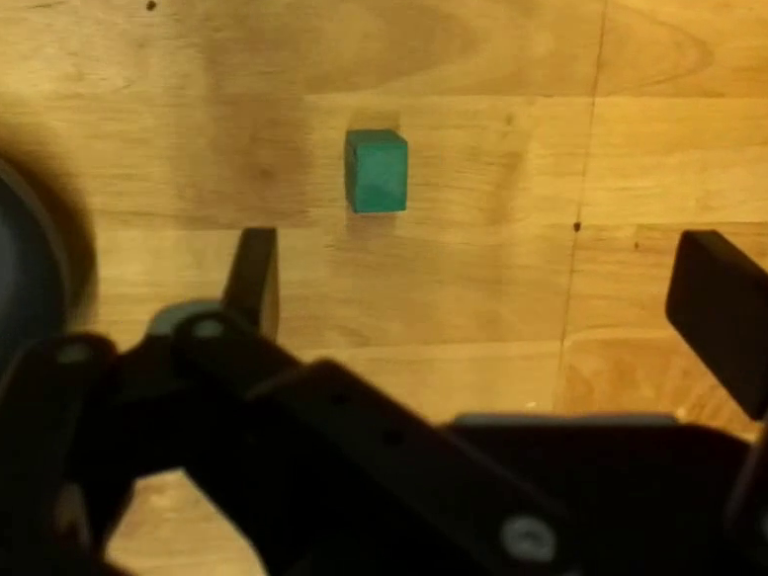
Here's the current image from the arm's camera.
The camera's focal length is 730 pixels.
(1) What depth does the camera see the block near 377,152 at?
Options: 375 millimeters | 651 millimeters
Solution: 375 millimeters
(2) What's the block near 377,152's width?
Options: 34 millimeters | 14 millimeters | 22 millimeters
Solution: 34 millimeters
